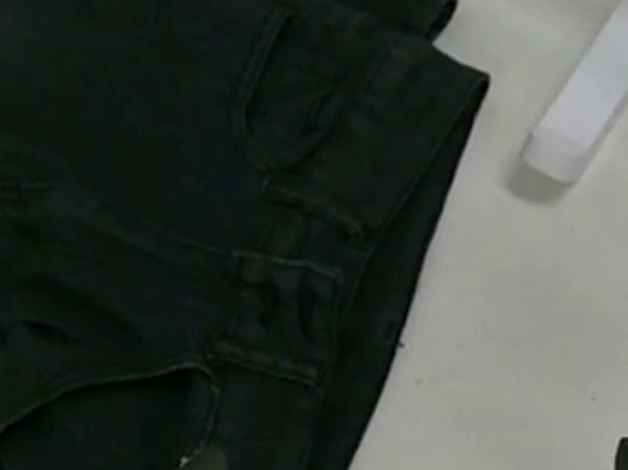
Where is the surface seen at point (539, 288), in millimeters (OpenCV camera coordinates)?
(109, 26, 412)

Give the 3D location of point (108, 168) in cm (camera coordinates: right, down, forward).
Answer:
(-9.8, -3.1, 45.1)

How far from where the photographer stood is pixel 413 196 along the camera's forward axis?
0.45m

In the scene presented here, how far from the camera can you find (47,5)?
0.49 meters

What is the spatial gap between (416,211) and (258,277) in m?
0.09

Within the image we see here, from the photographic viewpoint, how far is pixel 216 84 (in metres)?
0.47

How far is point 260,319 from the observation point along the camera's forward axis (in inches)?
15.68

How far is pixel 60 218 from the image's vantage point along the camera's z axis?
0.41m

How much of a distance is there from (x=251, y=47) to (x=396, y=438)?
8.55 inches

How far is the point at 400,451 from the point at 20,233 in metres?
0.20

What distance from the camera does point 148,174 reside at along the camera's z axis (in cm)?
45.1

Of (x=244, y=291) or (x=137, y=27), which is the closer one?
(x=244, y=291)

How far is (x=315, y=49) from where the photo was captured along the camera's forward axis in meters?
0.48

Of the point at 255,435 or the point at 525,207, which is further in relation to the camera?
the point at 525,207

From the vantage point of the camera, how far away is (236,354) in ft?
1.23

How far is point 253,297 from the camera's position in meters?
0.40

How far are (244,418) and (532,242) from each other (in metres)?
0.17

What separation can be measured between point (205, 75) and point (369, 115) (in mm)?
87

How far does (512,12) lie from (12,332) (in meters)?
0.31

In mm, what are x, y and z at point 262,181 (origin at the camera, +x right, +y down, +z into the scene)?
(-24, -25, 448)
